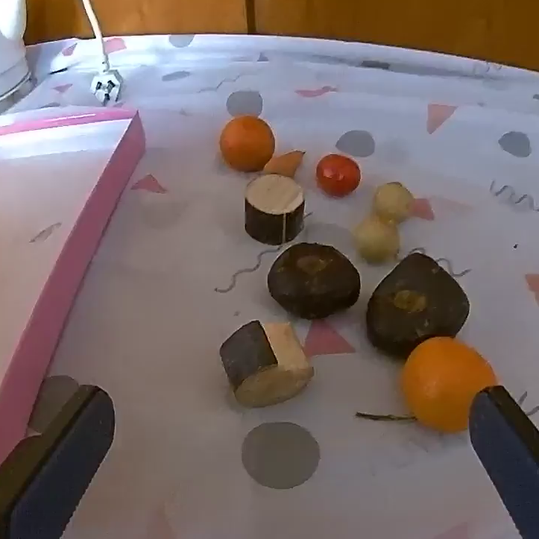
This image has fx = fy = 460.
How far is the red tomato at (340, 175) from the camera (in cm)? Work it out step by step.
Actual size ≈ 3.0 cm
Endpoints: (315, 175), (361, 175)
Size in pixels = 361 - 315 = 46 px
Depth = focal length * actual size / size in pixels = 460 * 3.0 / 46 = 30.0 cm
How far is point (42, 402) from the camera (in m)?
0.180
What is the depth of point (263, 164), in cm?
31.8
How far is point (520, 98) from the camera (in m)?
0.418
